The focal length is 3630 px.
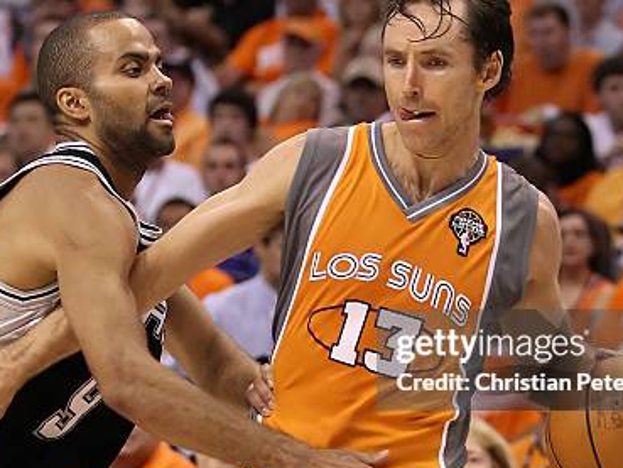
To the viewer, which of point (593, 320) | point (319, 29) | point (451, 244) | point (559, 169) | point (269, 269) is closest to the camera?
point (451, 244)

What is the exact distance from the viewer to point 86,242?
7.66 meters

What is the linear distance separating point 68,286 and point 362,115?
438 inches

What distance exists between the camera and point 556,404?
28.5 ft

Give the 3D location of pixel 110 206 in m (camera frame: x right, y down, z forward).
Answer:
(-0.43, -0.06, 7.81)

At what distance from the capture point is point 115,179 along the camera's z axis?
832 cm

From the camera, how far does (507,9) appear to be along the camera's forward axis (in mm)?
8146

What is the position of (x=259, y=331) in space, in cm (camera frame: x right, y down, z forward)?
(-21, 40, 1490)

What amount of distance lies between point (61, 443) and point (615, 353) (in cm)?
149

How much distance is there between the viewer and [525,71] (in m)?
20.4

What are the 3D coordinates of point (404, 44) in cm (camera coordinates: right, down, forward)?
(20, -41, 785)

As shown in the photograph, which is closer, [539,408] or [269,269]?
[539,408]

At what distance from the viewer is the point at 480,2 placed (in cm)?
797

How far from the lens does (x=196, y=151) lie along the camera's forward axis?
66.1 feet

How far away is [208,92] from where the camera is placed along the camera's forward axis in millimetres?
21842

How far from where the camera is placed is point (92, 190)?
7.81 meters

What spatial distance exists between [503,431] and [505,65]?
5892mm

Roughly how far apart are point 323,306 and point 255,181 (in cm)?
34

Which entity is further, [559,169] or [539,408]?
[559,169]

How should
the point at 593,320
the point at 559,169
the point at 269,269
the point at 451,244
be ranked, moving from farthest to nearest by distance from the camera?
the point at 559,169
the point at 269,269
the point at 593,320
the point at 451,244

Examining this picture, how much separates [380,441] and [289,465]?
0.34 metres

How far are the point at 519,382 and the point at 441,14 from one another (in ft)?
4.58

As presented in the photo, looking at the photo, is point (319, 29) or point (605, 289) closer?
point (605, 289)
